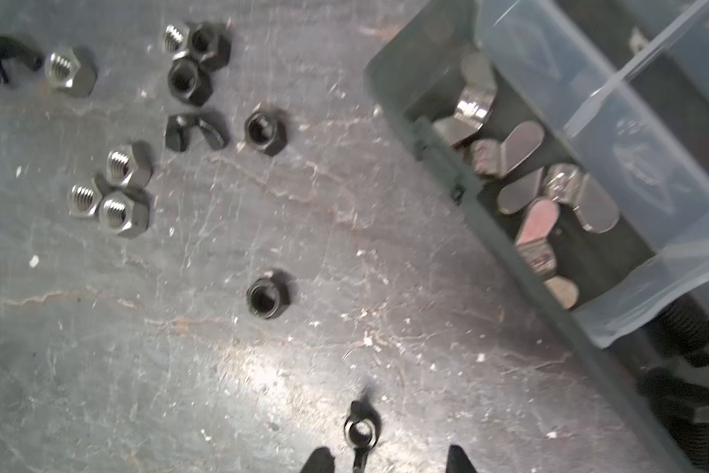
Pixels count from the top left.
If the image is rotated 180 degrees, which side of the small silver nut at pixel (69, 72) does the black hex nut at pixel (207, 47) end up on: right or left?
left

Would a block dropped immediately to the image-left of the small silver nut at pixel (69, 72) crowd the space between the small silver nut at pixel (69, 72) and the black hex nut at pixel (207, 47)?
no

Calling sorted(objects, key=lambda o: o.y) on pixel coordinates with y pointing down, which is last, the large silver nut at pixel (128, 166) or the small silver nut at pixel (69, 72)?
the large silver nut

For a grab at the centre of this view, which way should the robot correct to get the large silver nut at pixel (128, 166), right or left?
left

If the goal is to get the large silver nut at pixel (128, 166) farther from the photo's vertical midline, should I tap its right or left side?
right

